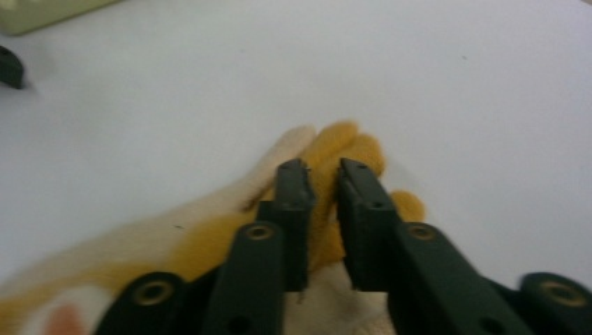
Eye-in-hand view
Relative to the camera, is the surface at (x=337, y=239) farther off than the surface at (x=432, y=191)?
1: No
2: Yes
1
Relative to the camera, is the surface at (x=367, y=275) farther off than the yellow glove near (x=353, y=143)?
1: Yes
2: No
2
Relative to the camera, is the surface at (x=429, y=302) farther off than the surface at (x=520, y=116)?
1: No
2: Yes
1
is the surface at (x=57, y=184) closer than 7 cm to the camera
1: Yes
2: No
2
How far apart, point to point, are the surface at (x=520, y=116) and the yellow glove near (x=353, y=143)?
1: 10.8 cm
2: 30.3 cm
3: 18.1 cm
4: 6.4 cm
1
Tell me how far into the scene the surface at (x=263, y=92) sits, measured from the camera.
1: 36.2 cm
2: 18.3 cm
2
What is the direct line distance between the surface at (x=337, y=239) and the surface at (x=429, y=302)?
1: 6.2 cm
2: 13.3 cm
1
